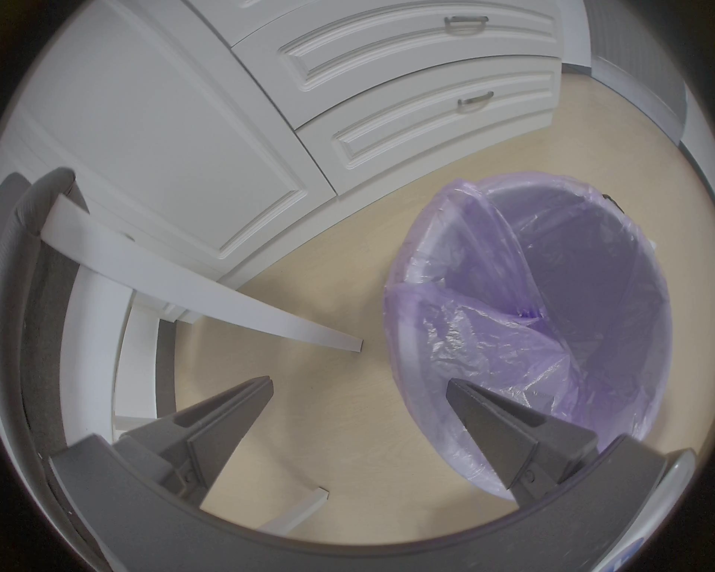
How far away from the viewer does the spot at pixel <284, 114> sit? Answer in a sentence. The depth is 24.7cm.
How far away from the viewer does the spot at pixel <403, 141> sit? Answer in a sentence. The depth is 35.6cm.
How far away from the viewer does the spot at pixel <184, 260> sit? Answer in a sentence. The depth is 40.5cm.
How far away from the viewer does the spot at pixel <204, 190> sit? Answer in a sentence. The depth is 30.0cm.
How far away from the viewer does the spot at pixel <281, 297> sit? Answer in a sentence. The depth is 50.2cm.
How far away from the viewer does the spot at pixel <284, 384> sit? Answer in a sentence. The depth is 40.1cm.
Quick one: depth of the spot at pixel <231, 211>? Tell me briefly. 36.4cm, roughly.
